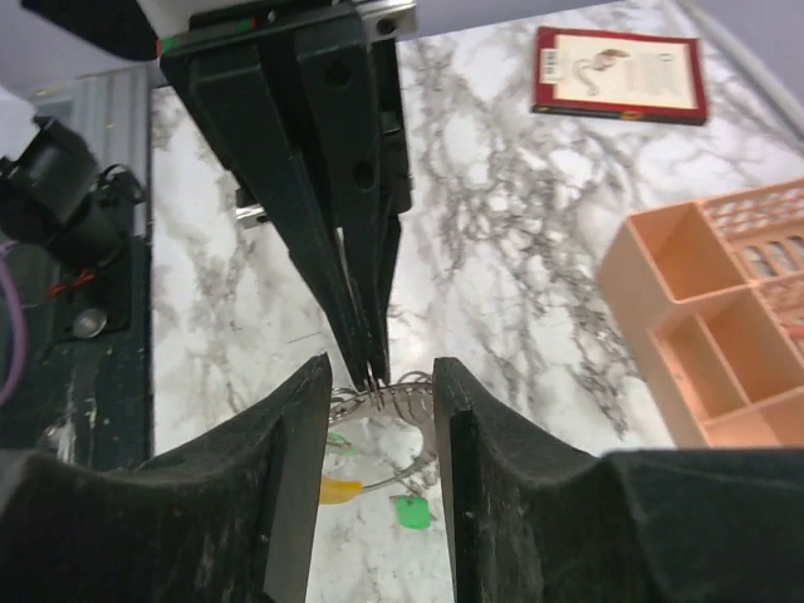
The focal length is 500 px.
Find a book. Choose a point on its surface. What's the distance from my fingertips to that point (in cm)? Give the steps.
Where the fingertips would meet: at (381, 364), depth ≈ 14.9 cm
Book: at (593, 74), depth ≈ 58.1 cm
Ahead = object depth − fingertip depth = 58.1 − 14.9 = 43.2 cm
Right of the fingertips ≈ 23.1 cm
Down from the fingertips ≈ -29.0 cm
Distance = √(ahead² + right² + down²) = √(43.2² + 23.1² + (-29.0)²) = 56.9 cm
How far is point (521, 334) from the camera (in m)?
0.445
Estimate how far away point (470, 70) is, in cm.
61.6
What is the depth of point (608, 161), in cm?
53.8
